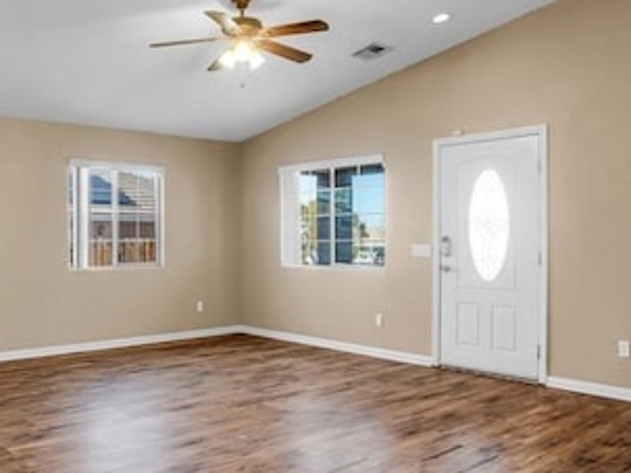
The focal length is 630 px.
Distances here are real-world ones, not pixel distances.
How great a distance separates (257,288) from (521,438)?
14.6ft

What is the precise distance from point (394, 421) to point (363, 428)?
28 centimetres

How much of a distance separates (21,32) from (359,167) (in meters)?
3.78

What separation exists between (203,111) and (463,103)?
8.73ft

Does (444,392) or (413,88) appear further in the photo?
(413,88)

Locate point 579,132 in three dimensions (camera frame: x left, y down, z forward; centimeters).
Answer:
(-206, -83, 547)

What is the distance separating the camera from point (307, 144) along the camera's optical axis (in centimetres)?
742

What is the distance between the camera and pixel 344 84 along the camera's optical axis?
21.9 ft

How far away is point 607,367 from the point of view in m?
5.34

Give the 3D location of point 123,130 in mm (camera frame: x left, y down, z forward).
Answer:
(2212, -1224, 6950)

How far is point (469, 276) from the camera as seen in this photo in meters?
6.09

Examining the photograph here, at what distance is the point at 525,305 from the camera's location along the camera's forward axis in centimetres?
575

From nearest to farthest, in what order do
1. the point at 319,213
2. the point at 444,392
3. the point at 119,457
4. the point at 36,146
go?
the point at 119,457 < the point at 444,392 < the point at 36,146 < the point at 319,213

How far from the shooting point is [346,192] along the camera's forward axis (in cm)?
715

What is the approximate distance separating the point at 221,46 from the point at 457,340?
3.43m

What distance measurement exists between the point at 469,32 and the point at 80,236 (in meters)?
4.39

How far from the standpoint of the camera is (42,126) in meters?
6.25

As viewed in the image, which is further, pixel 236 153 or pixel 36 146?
pixel 236 153

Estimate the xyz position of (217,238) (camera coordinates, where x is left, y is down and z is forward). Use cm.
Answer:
(129, 3, 798)

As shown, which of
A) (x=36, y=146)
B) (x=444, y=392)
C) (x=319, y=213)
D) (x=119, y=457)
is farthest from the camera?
(x=319, y=213)

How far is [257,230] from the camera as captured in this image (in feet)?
26.4

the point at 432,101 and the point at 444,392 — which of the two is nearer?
the point at 444,392

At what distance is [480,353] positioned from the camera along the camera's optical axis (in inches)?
236
